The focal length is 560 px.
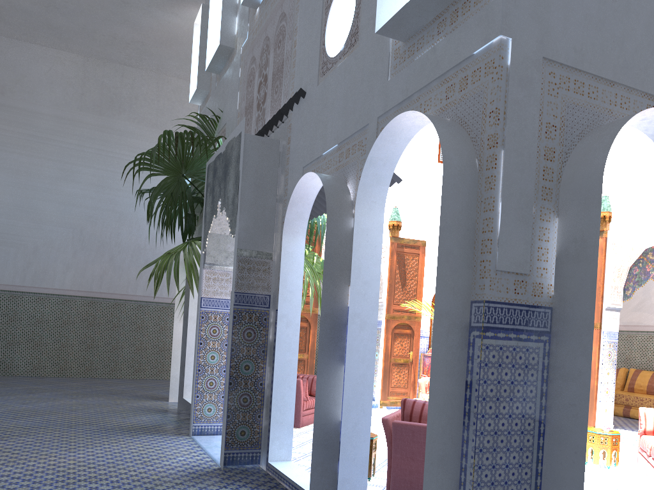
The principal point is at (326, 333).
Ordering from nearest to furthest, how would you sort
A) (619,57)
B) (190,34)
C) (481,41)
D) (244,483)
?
(481,41), (619,57), (244,483), (190,34)

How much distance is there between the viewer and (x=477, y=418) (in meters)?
1.87

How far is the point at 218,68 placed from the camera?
5.88 metres

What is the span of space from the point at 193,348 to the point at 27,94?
5.68 meters

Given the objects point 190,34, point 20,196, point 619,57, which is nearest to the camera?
point 619,57

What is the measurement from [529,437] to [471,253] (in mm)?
678

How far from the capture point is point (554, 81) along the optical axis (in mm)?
1975

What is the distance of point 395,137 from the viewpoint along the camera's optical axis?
2.33m

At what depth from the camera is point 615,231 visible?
22.1 ft

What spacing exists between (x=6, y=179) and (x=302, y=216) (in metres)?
7.30

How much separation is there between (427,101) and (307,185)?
1.08m

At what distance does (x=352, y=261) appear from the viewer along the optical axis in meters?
2.47

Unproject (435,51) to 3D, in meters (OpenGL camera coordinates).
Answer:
(0.43, 1.12, -2.21)

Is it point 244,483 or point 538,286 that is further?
point 244,483

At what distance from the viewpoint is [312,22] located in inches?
138

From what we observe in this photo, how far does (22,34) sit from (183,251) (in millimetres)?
5572

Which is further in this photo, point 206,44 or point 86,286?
point 86,286

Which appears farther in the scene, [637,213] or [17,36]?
[17,36]

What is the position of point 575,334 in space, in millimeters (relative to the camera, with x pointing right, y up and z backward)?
(844, -5, -1899)

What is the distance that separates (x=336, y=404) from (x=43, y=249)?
7728mm

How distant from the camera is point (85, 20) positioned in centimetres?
791

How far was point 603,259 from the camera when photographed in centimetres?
681

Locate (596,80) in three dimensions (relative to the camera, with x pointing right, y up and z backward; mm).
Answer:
(993, 931, -2060)
